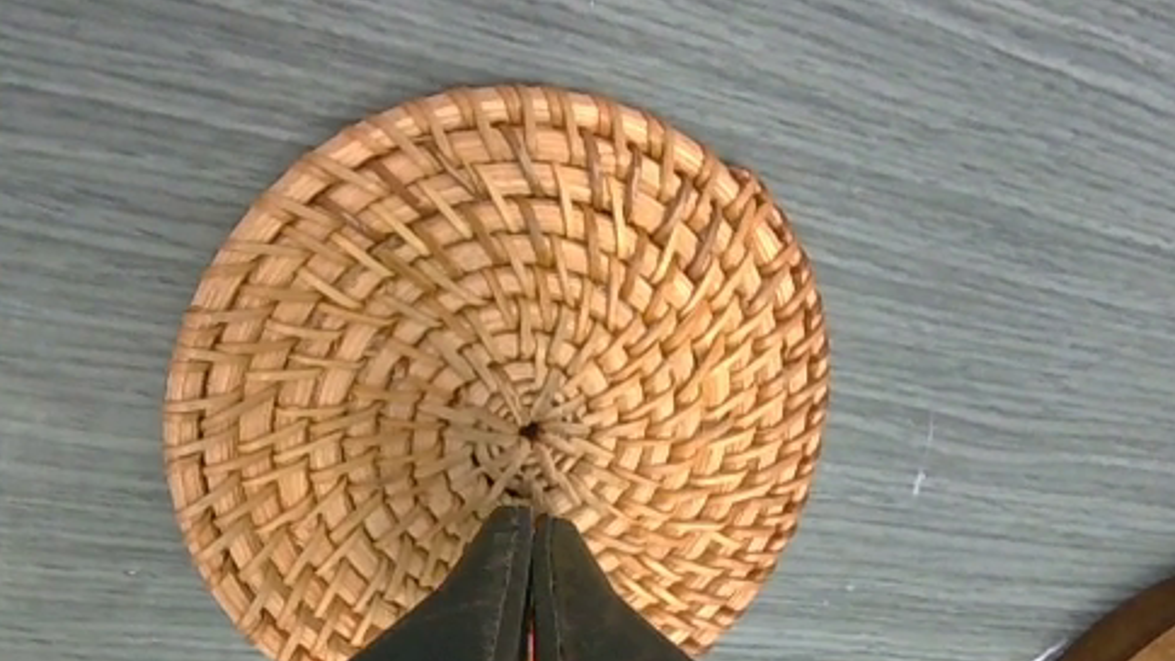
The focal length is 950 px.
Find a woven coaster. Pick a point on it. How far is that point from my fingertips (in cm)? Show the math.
Where the fingertips would meet: at (527, 528), depth ≈ 14.9 cm
Woven coaster: at (509, 294), depth ≈ 14.3 cm
Ahead = object depth − fingertip depth = 14.3 − 14.9 = -0.6 cm
Right of the fingertips ≈ -0.2 cm
Down from the fingertips ≈ -3.6 cm
Straight-line distance = √(ahead² + right² + down²) = √((-0.6)² + (-0.2)² + (-3.6)²) = 3.7 cm
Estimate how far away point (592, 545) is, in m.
0.159
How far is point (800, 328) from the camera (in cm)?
15.6
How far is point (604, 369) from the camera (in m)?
0.150
